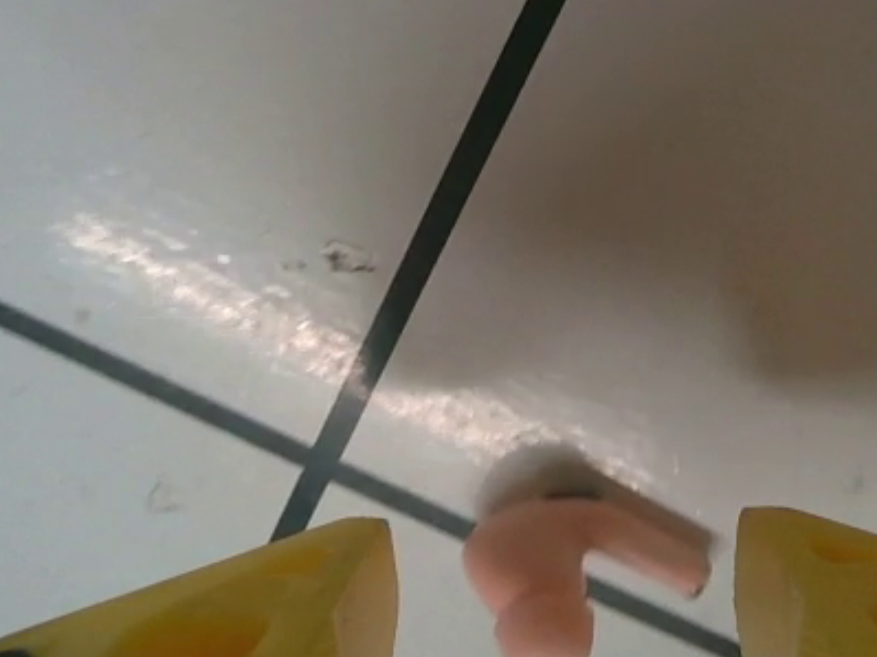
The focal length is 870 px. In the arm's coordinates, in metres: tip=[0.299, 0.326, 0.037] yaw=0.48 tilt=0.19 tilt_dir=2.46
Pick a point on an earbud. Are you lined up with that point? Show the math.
Earbud: at (541, 576)
Where the gripper would land: (572, 447)
Error right in the image ≈ -0.003 m
Error up in the image ≈ -0.011 m
Image right, in the arm's axes = (cos(yaw), sin(yaw)) = (cos(0.48), sin(0.48)) = (0.887, 0.462)
Image up, in the arm's axes = (-sin(yaw), cos(yaw)) = (-0.462, 0.887)
Move = error right * image right + error up * image up = -0.003 * (0.887, 0.462) + (-0.011) * (-0.462, 0.887) = (0.002, -0.011) m
Goal = tip + move = (0.299, 0.326) + (0.002, -0.011) = (0.301, 0.315) m
Length of the move = sqrt(0.002^2 + (-0.011)^2) = 0.011 m
Lined up (within 0.02 m)? 0.011 < 0.02, so yes
